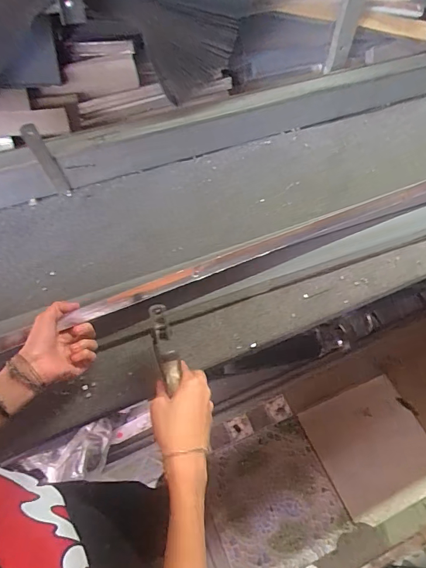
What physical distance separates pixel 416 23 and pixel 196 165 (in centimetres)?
57.7

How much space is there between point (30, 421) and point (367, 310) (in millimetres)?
1243

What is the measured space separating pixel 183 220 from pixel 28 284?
10.44 inches

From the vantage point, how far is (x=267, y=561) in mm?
1179

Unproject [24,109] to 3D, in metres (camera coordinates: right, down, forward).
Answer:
(-0.285, -0.263, 0.600)

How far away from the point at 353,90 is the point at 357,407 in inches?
42.33

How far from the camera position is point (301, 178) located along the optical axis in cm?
74.6

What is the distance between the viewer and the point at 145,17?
57.9 cm

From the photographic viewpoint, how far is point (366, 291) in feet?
2.06

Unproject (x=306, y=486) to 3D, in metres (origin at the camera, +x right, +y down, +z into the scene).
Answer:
(0.307, 0.666, 1.307)

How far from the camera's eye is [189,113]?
69.7 cm

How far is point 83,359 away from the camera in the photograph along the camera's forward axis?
0.48 m

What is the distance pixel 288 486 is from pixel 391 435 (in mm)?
421

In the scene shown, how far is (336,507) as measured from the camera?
50.45 inches

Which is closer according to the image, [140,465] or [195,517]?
[195,517]

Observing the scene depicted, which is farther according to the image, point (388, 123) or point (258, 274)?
point (388, 123)

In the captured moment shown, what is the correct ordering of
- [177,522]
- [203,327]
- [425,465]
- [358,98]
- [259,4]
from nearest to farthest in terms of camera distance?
[177,522]
[203,327]
[259,4]
[358,98]
[425,465]

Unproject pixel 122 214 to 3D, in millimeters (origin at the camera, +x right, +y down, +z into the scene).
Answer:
(-155, -118, 675)

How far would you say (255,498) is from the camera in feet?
4.19

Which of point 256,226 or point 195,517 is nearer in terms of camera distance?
point 195,517

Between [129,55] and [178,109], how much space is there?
0.12 m

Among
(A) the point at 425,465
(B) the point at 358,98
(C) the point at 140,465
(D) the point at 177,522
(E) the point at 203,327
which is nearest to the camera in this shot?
(D) the point at 177,522

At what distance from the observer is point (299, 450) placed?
1.35 meters
